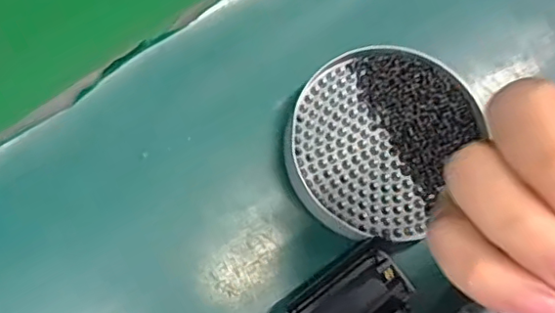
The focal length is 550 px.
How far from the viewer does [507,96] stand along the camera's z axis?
0.20 m

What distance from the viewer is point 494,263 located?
189 millimetres

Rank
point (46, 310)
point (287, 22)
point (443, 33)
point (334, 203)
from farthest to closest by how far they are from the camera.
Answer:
point (443, 33) → point (287, 22) → point (334, 203) → point (46, 310)

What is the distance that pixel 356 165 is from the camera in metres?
0.34

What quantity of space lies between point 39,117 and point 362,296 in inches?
8.45

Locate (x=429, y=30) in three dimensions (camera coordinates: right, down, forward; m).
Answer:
(0.095, -0.081, 0.401)

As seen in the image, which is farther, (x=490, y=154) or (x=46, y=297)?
(x=46, y=297)

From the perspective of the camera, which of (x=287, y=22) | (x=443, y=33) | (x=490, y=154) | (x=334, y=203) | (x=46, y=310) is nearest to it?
(x=490, y=154)

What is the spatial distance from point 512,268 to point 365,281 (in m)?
0.14

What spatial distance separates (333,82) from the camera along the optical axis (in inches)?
13.85

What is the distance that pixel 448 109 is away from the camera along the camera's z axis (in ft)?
1.17

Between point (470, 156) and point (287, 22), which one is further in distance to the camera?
point (287, 22)

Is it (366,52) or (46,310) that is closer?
(46,310)

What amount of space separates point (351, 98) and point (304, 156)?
47mm

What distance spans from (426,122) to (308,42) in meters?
0.09

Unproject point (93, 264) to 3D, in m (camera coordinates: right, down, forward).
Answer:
(-0.106, 0.062, 0.301)

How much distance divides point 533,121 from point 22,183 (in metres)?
0.25

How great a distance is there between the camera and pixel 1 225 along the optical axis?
0.29 metres

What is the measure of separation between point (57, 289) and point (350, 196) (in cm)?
17.8

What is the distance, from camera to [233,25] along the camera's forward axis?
352 millimetres

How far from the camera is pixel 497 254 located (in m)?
0.19

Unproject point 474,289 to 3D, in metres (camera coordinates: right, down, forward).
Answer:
(0.062, 0.044, 0.193)

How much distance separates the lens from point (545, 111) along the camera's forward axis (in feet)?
0.62
